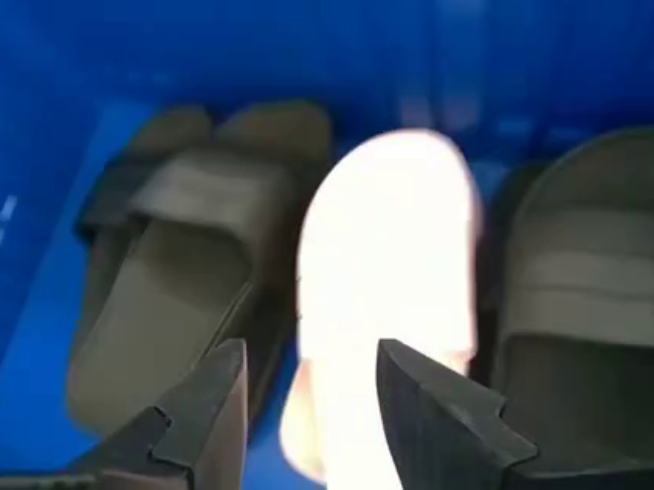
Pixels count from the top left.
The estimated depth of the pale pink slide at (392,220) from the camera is 11.0 inches.
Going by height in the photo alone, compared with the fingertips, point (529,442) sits lower.
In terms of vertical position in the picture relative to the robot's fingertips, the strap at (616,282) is further up.
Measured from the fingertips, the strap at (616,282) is 7.3 inches away.
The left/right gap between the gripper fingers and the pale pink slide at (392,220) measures 2.1 inches right.
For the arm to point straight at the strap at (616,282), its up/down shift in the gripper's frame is 1.1 inches down.
